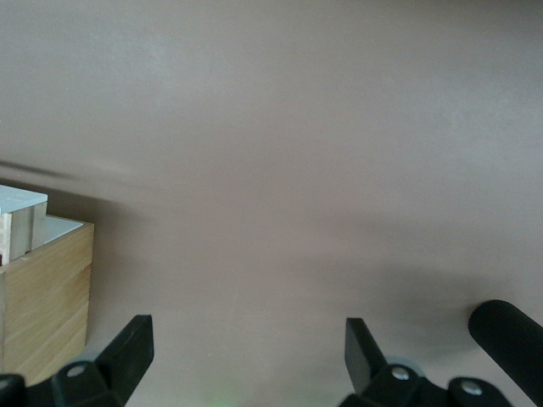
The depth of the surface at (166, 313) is 609 mm.
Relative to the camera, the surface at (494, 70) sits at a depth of 510 mm.
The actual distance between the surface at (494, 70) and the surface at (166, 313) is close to 691 mm.
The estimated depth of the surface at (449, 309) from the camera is 605 mm.
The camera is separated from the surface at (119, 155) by 542 mm.
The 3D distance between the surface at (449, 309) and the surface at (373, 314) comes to 141 mm.
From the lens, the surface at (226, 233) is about 572 mm away.
